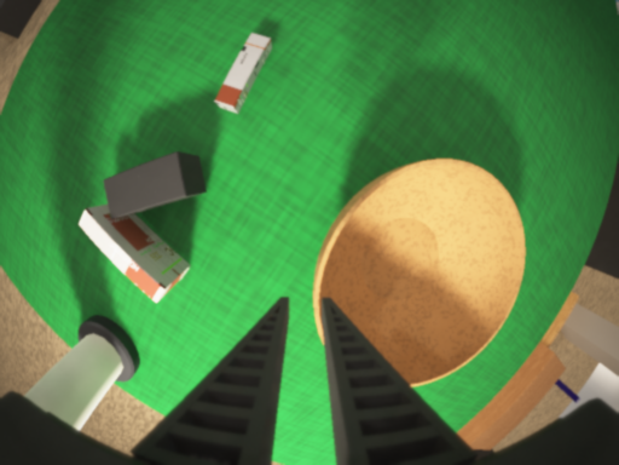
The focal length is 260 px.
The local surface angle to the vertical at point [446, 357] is 7°.
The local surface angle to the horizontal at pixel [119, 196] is 0°.
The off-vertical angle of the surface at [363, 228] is 56°.
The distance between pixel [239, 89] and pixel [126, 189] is 11.5 centimetres.
